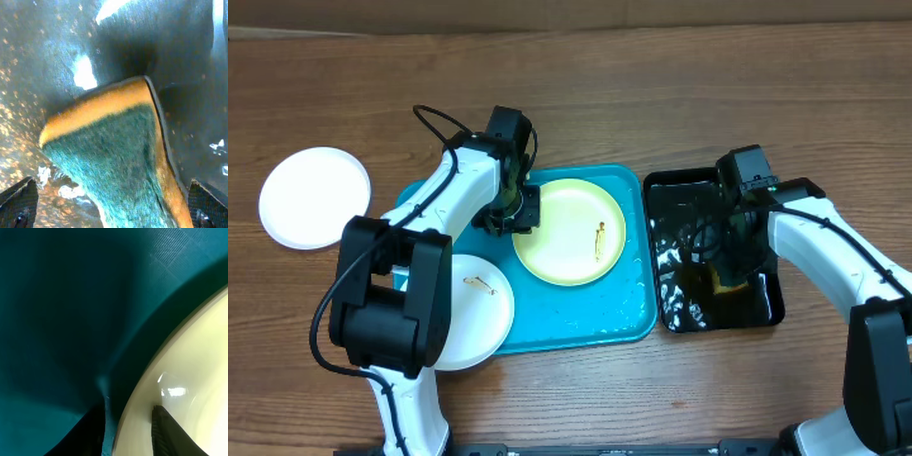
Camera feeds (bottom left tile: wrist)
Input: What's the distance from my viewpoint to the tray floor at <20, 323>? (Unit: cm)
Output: 7.9 centimeters or so.
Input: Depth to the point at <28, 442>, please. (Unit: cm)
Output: Around 10.1 centimeters.
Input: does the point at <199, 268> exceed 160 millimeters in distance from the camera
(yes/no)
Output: no
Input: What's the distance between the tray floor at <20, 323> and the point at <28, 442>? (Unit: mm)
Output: Best guess: 60 millimeters.
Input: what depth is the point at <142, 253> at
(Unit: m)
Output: About 0.070 meters.
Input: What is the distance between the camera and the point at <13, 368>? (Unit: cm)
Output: The depth is 8.6 centimeters.
